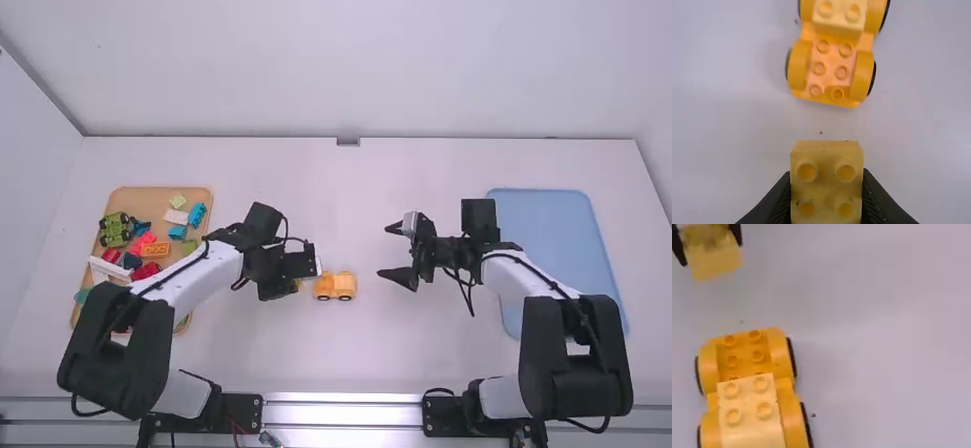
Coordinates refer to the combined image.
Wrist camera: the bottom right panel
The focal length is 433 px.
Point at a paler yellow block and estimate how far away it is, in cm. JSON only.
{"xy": [750, 427], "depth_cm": 22.0}
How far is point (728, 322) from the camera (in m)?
0.321
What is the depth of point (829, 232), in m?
0.388
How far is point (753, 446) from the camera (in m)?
0.217
